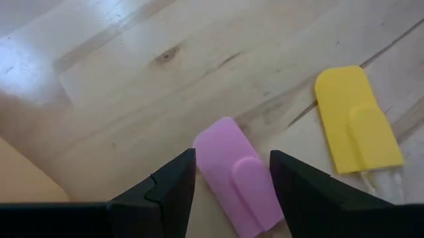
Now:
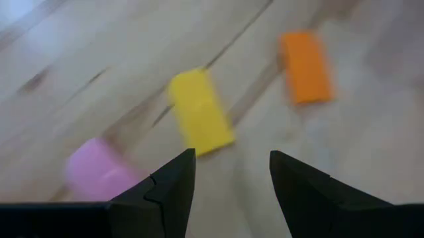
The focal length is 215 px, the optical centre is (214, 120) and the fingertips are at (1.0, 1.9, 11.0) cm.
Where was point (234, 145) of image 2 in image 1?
[402, 169]
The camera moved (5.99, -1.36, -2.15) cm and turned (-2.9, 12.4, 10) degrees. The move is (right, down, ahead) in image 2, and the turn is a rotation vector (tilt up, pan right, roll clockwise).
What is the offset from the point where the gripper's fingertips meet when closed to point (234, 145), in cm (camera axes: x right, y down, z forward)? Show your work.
Match in image 1: (402, 169)
Lens distortion: small
With the camera's turn undone = (402, 169) rotated by (2.9, -12.4, -10) degrees = (335, 127)
Disparity in x = 335 - 234 = 101 px
Pixels from centre = 335 - 214 = 121 px
Depth = (focal length * move right - pixels from centre * move ahead) / disparity = (215 * 5.99 - 121 * (-2.15)) / 101 = (1287.85 - (-260.15)) / 101 = 1548 / 101 = 15.3 cm
Right of the camera = (x - centre x) * depth / focal length = (234 - 214) * 15.3 / 215 = 1.4 cm
Down from the camera = (y - centre y) * depth / focal length = (145 - 120) * 15.3 / 215 = 1.8 cm
Offset = (right, down, depth) - fingertips = (1.4, 1.8, 15.3) - (1.0, 1.9, 11.0) = (0.4, -0.1, 4.3) cm
Would closing now pinch that exact spot? no
